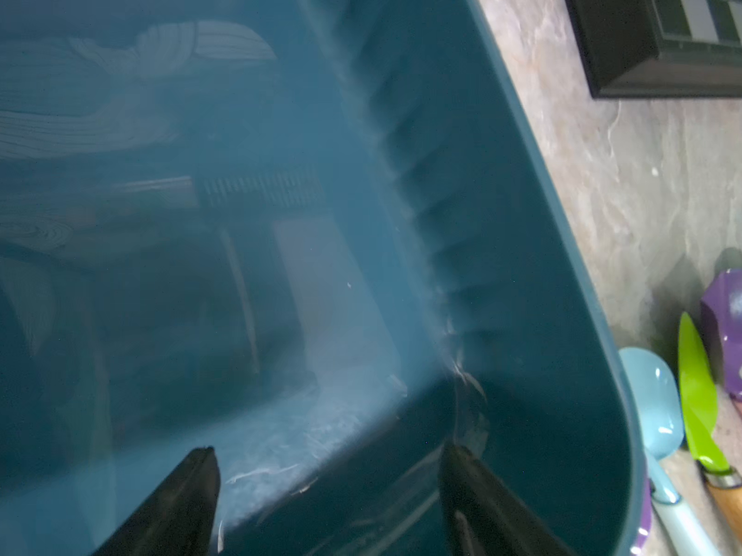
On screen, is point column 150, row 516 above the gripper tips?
no
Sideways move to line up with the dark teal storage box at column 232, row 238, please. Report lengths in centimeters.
left 4.4 cm
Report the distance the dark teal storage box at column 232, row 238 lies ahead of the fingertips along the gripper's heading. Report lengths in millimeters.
about 73 mm
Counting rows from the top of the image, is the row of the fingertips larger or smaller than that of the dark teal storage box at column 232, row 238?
larger
